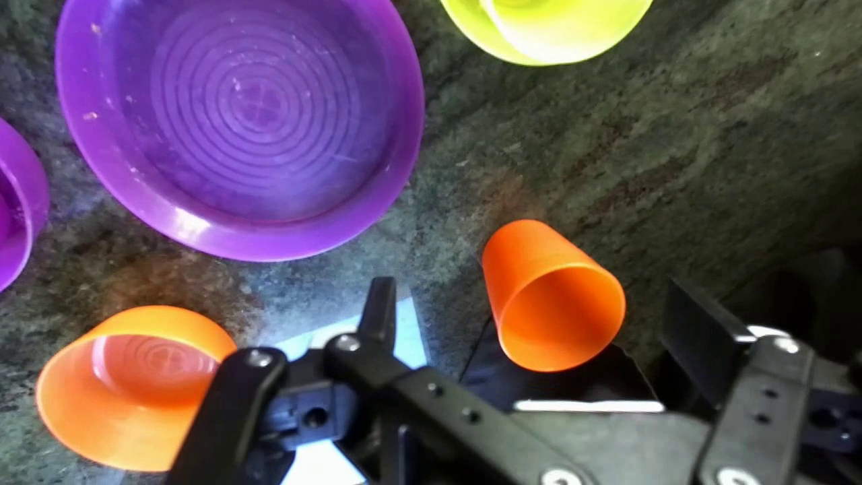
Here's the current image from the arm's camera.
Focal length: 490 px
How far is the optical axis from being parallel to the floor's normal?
~29°
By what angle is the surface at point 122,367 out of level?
~8°
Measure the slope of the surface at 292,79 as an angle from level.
~1°
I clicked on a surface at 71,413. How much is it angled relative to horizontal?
~76°
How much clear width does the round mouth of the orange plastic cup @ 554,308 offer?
~7cm
